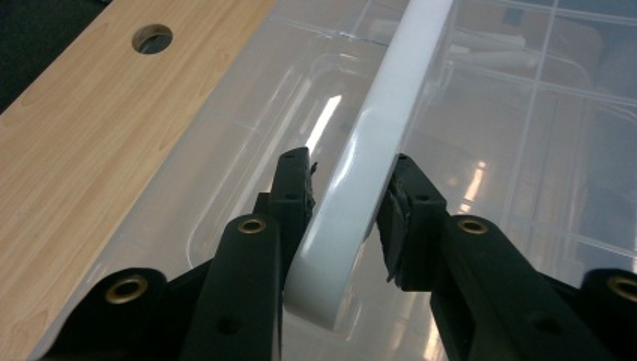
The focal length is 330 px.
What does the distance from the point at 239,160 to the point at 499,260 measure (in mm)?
298

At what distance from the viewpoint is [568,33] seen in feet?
1.330

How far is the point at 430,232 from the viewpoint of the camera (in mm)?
81

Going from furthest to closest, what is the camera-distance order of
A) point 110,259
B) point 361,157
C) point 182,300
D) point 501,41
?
1. point 501,41
2. point 110,259
3. point 361,157
4. point 182,300

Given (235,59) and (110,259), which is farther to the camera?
(235,59)

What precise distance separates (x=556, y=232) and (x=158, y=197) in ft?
1.273

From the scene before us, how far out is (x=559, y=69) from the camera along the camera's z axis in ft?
1.258

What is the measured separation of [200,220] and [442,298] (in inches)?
10.77

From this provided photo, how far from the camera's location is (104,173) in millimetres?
329

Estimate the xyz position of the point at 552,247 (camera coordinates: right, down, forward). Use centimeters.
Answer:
(22.2, 6.4, 30.5)

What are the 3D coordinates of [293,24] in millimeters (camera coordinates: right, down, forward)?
(-29, -196, 410)

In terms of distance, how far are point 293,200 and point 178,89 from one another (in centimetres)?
34.0

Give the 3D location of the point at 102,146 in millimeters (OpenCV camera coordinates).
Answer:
(-225, -35, 340)

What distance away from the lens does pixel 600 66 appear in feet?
1.263

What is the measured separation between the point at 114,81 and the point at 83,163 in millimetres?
104

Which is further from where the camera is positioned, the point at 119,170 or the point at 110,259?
the point at 119,170

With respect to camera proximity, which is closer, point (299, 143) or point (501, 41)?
point (299, 143)

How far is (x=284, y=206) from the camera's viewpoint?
84 millimetres

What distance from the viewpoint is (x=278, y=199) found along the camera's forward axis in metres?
0.085

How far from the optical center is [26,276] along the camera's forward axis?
29.0cm

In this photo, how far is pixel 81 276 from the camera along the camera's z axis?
29.1cm

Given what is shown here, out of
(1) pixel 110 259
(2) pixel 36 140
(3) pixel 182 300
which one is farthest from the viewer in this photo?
(2) pixel 36 140

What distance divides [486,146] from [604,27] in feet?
0.821
